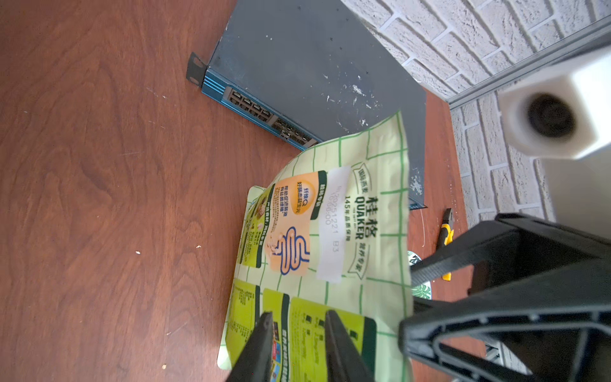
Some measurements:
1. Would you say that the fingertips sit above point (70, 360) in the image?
Yes.
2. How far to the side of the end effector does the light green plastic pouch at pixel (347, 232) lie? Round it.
My estimate is 3 centimetres right.
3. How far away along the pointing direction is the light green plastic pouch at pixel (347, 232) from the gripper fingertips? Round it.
Roughly 5 centimetres ahead of the tips.
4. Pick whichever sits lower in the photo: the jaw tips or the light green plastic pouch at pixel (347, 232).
In the photo, the jaw tips appear lower than the light green plastic pouch at pixel (347, 232).
